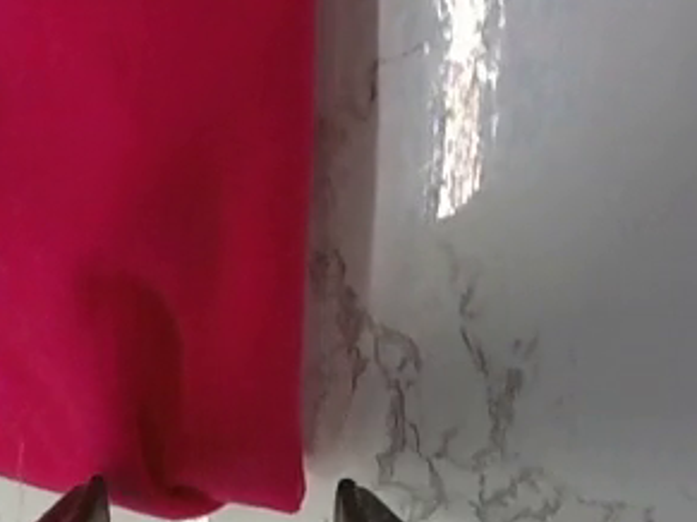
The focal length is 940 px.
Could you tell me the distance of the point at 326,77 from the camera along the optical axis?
0.14 m

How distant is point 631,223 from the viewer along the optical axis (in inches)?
4.95

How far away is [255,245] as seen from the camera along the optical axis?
0.14 metres

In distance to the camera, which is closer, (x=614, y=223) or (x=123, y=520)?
(x=614, y=223)

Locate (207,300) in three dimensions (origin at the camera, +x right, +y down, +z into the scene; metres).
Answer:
(-0.022, 0.006, 0.142)

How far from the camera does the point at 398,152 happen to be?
0.14 meters

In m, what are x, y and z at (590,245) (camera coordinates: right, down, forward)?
(0.031, -0.002, 0.129)

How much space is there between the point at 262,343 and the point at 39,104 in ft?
0.16

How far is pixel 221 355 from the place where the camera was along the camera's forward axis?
0.14 metres

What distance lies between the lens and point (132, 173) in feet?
0.44

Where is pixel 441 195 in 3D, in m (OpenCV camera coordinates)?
(0.013, -0.009, 0.136)

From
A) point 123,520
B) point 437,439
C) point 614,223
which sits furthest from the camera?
point 123,520

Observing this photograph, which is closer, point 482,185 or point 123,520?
point 482,185

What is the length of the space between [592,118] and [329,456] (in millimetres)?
70

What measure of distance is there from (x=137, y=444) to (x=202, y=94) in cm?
5.7

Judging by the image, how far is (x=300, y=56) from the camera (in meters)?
0.13

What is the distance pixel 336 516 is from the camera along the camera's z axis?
0.15m

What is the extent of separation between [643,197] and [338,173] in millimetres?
42

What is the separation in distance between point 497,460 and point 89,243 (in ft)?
0.23

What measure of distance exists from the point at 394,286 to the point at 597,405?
0.03 meters

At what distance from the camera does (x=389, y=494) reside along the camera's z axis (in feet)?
0.51

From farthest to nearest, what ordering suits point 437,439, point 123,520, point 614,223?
point 123,520
point 437,439
point 614,223

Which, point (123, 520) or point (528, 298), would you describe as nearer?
point (528, 298)
